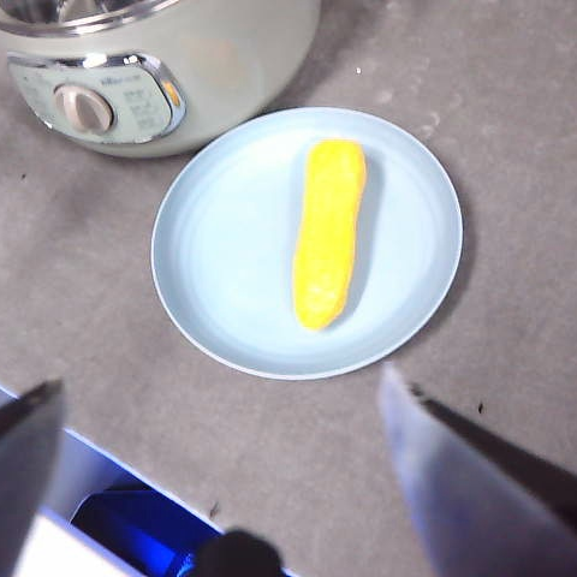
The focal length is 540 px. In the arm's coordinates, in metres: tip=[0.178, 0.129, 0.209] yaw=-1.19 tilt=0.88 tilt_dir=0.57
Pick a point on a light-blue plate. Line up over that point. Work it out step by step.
Light-blue plate: at (219, 266)
Spot straight below the gripper: (300, 495)
Offset right in the picture: about -0.047 m
Offset up in the picture: about 0.149 m
Picture right, in the arm's axes = (cos(yaw), sin(yaw)) = (cos(-1.19), sin(-1.19)) = (0.372, -0.928)
Picture up, in the arm's axes = (-sin(yaw), cos(yaw)) = (0.928, 0.372)
Move = offset right * picture right + offset up * picture up = -0.047 * (0.372, -0.928) + 0.149 * (0.928, 0.372) = (0.121, 0.099) m
Goal = tip + move = (0.178, 0.129) + (0.121, 0.099) = (0.299, 0.228) m
Length of the move = sqrt(0.121^2 + 0.099^2) = 0.156 m
Already lined up (within 0.02 m)? 0.156 >= 0.02, so no
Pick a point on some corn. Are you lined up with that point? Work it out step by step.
Corn: at (328, 231)
Spot straight below the gripper: (300, 495)
Offset right in the picture: about 0.029 m
Offset up in the picture: about 0.147 m
Picture right, in the arm's axes = (cos(yaw), sin(yaw)) = (cos(-1.19), sin(-1.19)) = (0.372, -0.928)
Picture up, in the arm's axes = (-sin(yaw), cos(yaw)) = (0.928, 0.372)
Move = offset right * picture right + offset up * picture up = 0.029 * (0.372, -0.928) + 0.147 * (0.928, 0.372) = (0.147, 0.028) m
Goal = tip + move = (0.178, 0.129) + (0.147, 0.028) = (0.325, 0.157) m
Length of the move = sqrt(0.147^2 + 0.028^2) = 0.150 m
Lined up (within 0.02 m)? 0.150 >= 0.02, so no
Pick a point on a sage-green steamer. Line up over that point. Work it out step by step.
Sage-green steamer: at (231, 61)
Spot straight below the gripper: (300, 495)
Offset right in the picture: about -0.024 m
Offset up in the picture: about 0.255 m
Picture right, in the arm's axes = (cos(yaw), sin(yaw)) = (cos(-1.19), sin(-1.19)) = (0.372, -0.928)
Picture up, in the arm's axes = (-sin(yaw), cos(yaw)) = (0.928, 0.372)
Move = offset right * picture right + offset up * picture up = -0.024 * (0.372, -0.928) + 0.255 * (0.928, 0.372) = (0.228, 0.117) m
Goal = tip + move = (0.178, 0.129) + (0.228, 0.117) = (0.406, 0.246) m
Length of the move = sqrt(0.228^2 + 0.117^2) = 0.256 m
Already lined up (within 0.02 m)? 0.256 >= 0.02, so no
